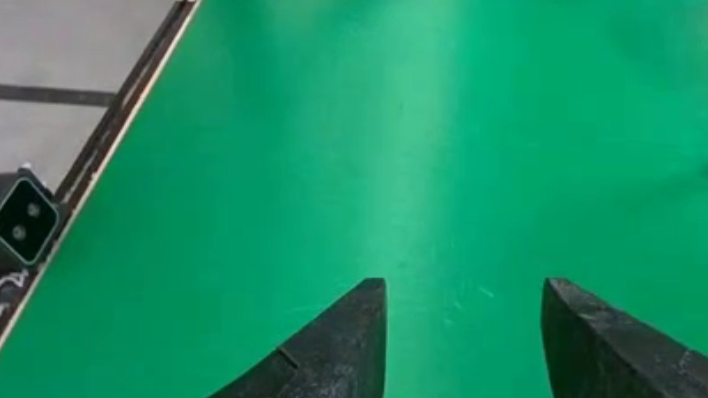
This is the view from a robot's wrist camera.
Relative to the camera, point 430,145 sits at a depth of 46.6 cm.
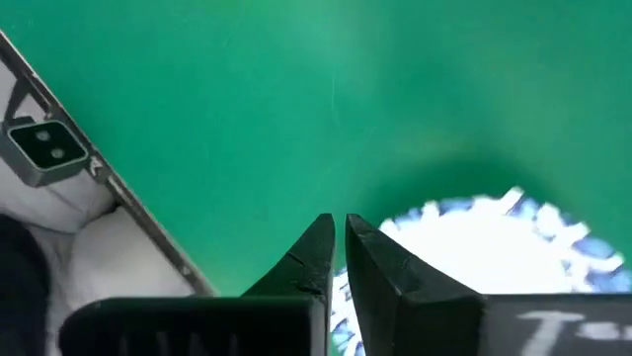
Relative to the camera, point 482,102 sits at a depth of 21.2 cm.
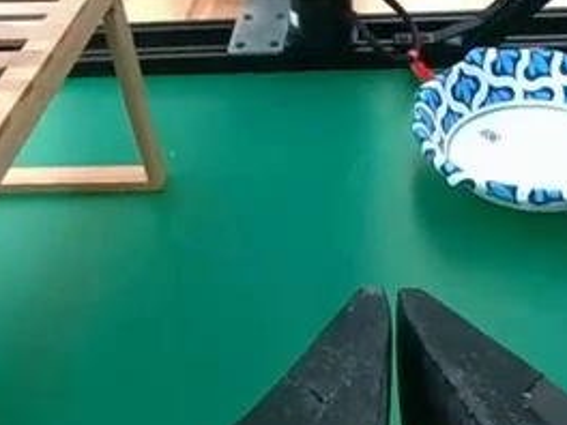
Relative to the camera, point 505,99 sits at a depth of 55.7 cm.
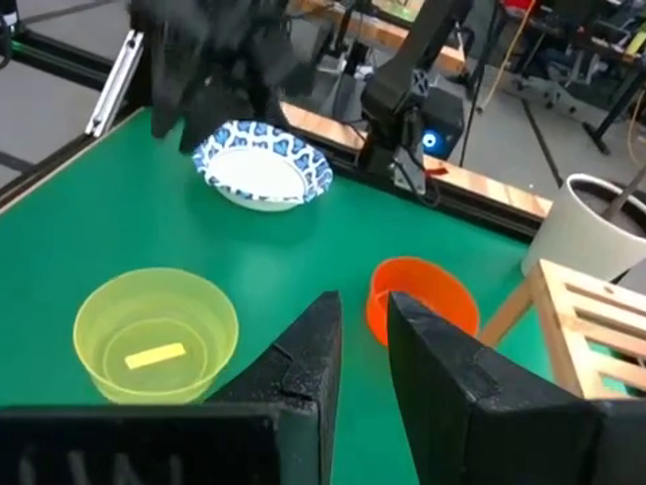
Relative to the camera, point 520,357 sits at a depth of 50.9 cm.
